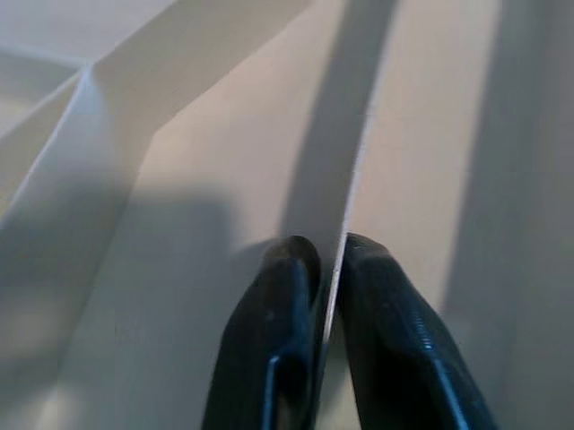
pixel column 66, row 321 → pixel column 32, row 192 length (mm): 38
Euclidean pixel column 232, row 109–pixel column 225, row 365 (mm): 96
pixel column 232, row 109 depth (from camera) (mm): 132
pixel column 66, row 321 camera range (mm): 104
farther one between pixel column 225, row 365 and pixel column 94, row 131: pixel column 94, row 131
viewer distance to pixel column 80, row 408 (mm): 102
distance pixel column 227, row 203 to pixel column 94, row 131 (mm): 46
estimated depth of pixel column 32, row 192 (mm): 101
